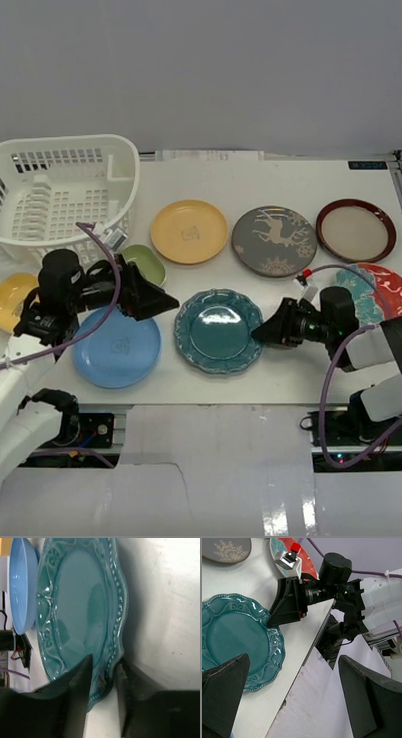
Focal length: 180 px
which is nearer, the spot at (57, 674) or the spot at (133, 687)
Answer in JSON.
Answer:
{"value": "spot at (133, 687)"}
Range to the spot at (38, 548)? Give it in mm. Answer in JSON.
Answer:
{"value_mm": 324}
Between the teal scalloped plate at (76, 610) and the countertop at (192, 597), which is at greater depth? Answer in JSON.
Answer:
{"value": "teal scalloped plate"}
Please determine how far apart the spot at (81, 700) and the spot at (133, 687) are. Give it in mm. Answer in JSON.
Answer:
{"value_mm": 44}
What's the distance from my viewpoint to the spot at (109, 596)? Give it in mm. Answer in JSON.
Answer:
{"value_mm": 125}
For this image, determine the depth of the spot at (81, 700). Give it in mm. Answer in JSON.
Answer:
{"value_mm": 110}
From where this photo was taken, how far away is the spot at (92, 568)? Give it in mm. Answer in JSON.
Answer:
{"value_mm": 160}
